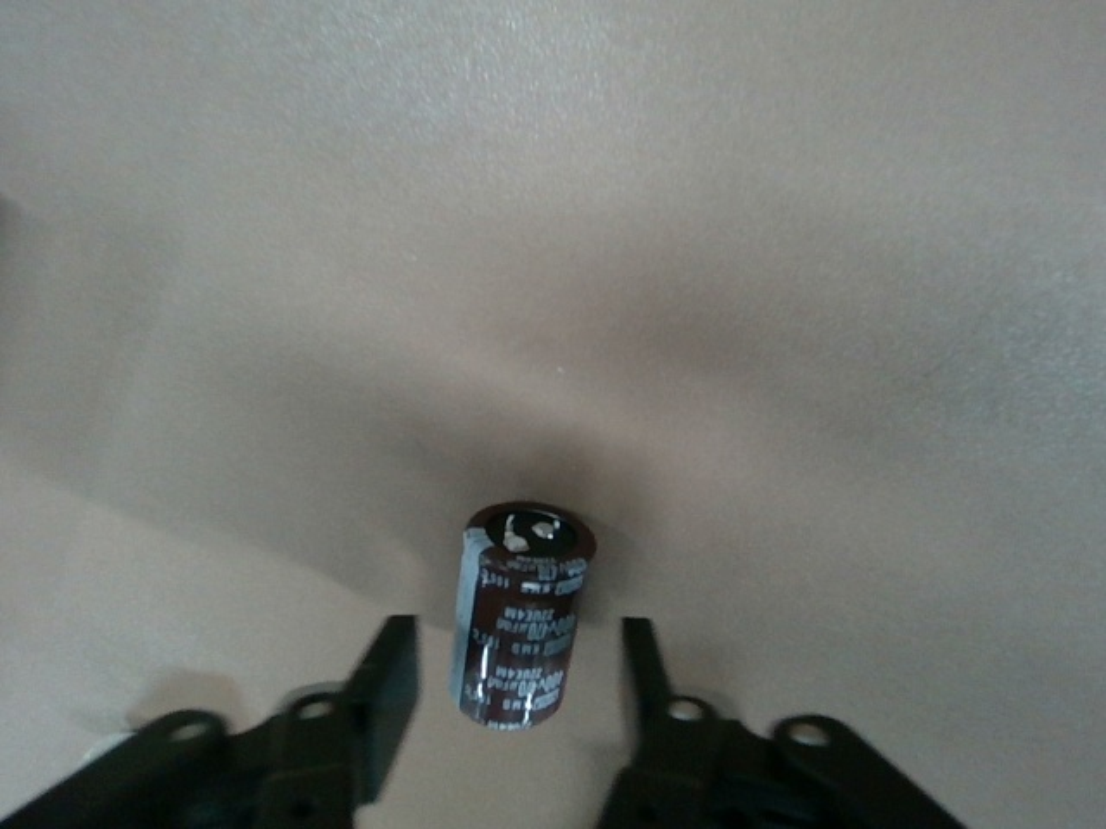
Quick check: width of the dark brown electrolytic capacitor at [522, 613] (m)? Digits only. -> 0.028
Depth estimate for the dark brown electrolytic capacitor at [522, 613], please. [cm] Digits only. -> 14.4
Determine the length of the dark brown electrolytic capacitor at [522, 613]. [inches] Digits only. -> 2.1
